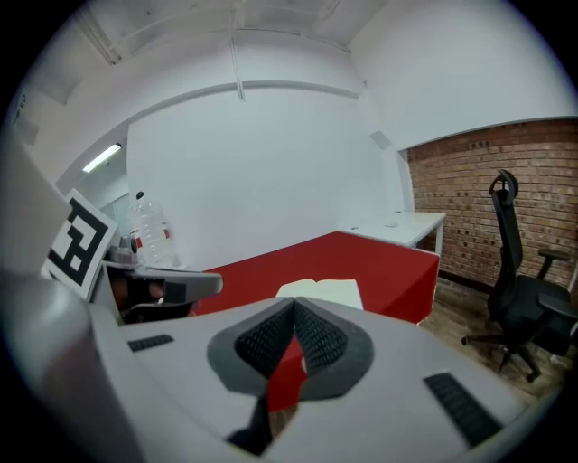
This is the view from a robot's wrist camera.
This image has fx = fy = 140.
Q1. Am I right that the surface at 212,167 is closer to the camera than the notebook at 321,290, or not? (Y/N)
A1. N

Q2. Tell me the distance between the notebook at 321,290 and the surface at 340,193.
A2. I get 0.933 metres.

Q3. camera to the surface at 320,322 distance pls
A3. Depth: 0.075 metres.

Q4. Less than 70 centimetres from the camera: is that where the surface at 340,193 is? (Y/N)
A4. N

